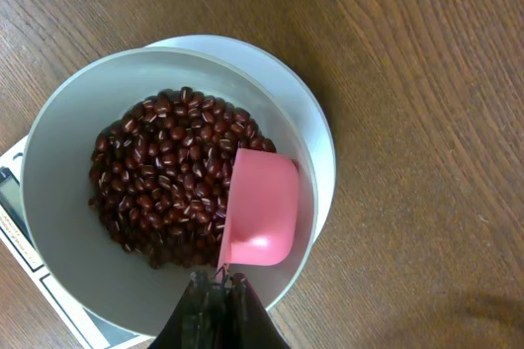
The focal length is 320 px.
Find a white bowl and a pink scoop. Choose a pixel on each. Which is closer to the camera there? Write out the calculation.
White bowl: at (70, 230), depth: about 14.9 cm
Pink scoop: at (260, 211), depth: about 11.9 cm
Depths: 11.9 < 14.9
Closer: pink scoop
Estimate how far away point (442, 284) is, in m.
0.208
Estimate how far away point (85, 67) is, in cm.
11.7
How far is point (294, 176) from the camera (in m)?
0.126
